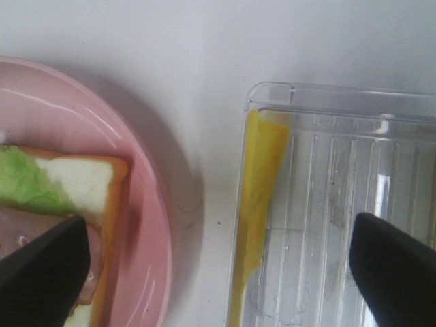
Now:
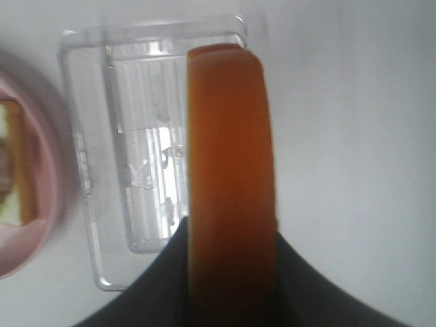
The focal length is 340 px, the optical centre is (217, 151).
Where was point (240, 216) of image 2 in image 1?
moved
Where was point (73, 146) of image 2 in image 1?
[189, 237]
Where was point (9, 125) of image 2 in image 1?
[110, 194]
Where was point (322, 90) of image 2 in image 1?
out of view
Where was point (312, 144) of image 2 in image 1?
out of view
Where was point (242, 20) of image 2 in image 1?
out of view
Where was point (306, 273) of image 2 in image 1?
on the gripper
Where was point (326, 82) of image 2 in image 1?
out of view
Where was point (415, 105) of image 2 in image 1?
out of view
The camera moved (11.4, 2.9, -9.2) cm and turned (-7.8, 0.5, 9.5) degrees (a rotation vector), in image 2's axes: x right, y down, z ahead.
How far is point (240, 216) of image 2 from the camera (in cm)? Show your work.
Match in image 1: it moved, so can't triangulate
Estimated depth ≈ 7.3 cm
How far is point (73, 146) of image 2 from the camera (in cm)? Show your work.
Match in image 1: (189, 237)
Lens distortion: small
Without the rotation = (189, 237) rotated by (7.8, -0.5, -9.5) degrees = (197, 193)
Parallax in x = 197 − 73 = 124 px
Pixels from centre = 197 − 217 = -20 px
Depth = (focal length × move right − pixels from centre × move ahead) ÷ parallax = (340 × 11.4 − (-20) × (-9.2)) ÷ 124 = (3876 − 184) ÷ 124 = 3692 ÷ 124 = 29.8 cm
